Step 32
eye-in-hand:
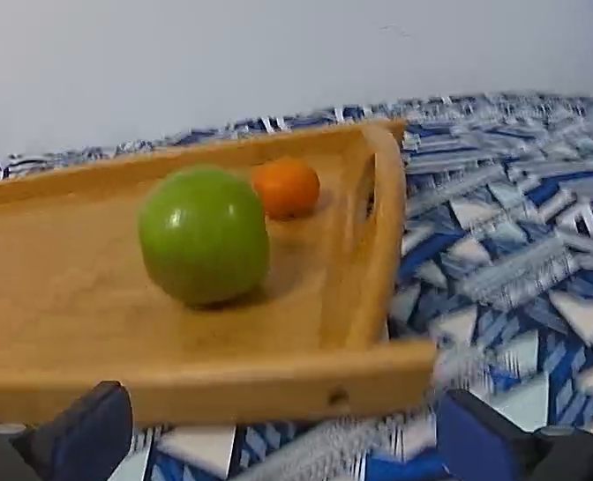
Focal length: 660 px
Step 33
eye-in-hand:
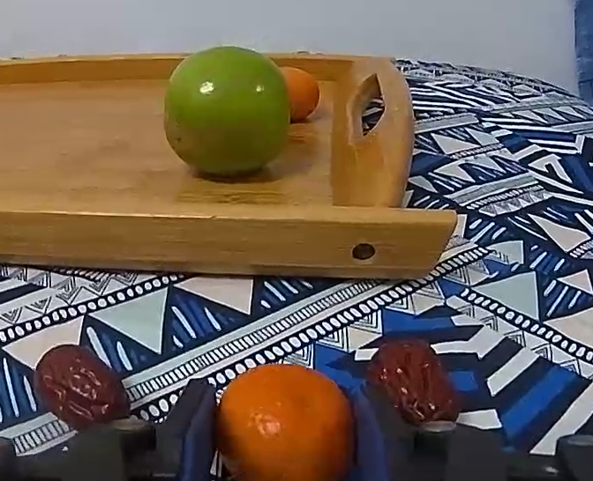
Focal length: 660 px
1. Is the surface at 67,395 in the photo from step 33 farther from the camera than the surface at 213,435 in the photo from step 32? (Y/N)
N.
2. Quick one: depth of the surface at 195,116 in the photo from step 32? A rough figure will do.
71 centimetres.
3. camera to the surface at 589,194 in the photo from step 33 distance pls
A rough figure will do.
34 centimetres.
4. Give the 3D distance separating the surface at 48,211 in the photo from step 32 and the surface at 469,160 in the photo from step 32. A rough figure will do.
29 centimetres.
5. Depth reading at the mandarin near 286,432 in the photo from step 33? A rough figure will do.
13 centimetres.
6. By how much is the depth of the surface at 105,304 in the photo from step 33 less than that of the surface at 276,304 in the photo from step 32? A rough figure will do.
5 centimetres.
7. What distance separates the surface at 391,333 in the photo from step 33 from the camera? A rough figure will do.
22 centimetres.
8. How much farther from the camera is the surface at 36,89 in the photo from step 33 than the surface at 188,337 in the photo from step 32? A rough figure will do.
18 centimetres.
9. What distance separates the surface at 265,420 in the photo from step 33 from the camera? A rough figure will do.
13 centimetres.
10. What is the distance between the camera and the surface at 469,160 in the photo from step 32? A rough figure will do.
42 centimetres.
